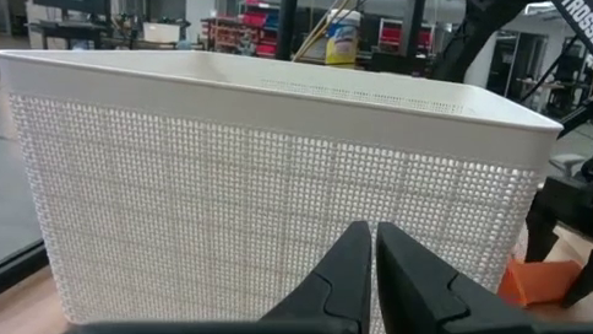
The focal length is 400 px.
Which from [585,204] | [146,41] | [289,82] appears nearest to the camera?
[585,204]

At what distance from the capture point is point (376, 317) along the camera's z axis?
0.279 meters

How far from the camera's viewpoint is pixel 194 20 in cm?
486.1

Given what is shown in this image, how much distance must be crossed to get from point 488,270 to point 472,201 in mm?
51

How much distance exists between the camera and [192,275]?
0.981ft

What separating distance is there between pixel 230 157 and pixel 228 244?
0.066m

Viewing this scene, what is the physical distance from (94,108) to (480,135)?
0.235 metres

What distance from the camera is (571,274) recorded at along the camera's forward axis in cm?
41.8

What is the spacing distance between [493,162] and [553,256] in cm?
44.4

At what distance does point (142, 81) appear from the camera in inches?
9.71

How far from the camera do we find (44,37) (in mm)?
3680

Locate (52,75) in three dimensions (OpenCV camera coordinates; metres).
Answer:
(-0.148, -0.056, 0.257)

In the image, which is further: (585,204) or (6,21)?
(6,21)

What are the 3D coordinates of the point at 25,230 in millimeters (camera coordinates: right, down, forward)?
(-1334, 313, 2094)

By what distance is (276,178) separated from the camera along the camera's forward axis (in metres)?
0.254

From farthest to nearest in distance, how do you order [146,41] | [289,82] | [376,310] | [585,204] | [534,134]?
[146,41] > [289,82] > [585,204] > [534,134] > [376,310]

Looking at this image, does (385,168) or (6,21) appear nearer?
(385,168)

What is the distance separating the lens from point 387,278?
8.5 centimetres

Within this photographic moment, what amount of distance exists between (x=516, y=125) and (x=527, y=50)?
491.4cm

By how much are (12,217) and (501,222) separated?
2528mm

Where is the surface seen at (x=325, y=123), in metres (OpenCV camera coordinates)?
(0.017, -0.025, 0.232)

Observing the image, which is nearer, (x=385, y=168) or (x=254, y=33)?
(x=385, y=168)

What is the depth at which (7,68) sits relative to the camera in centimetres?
26.0
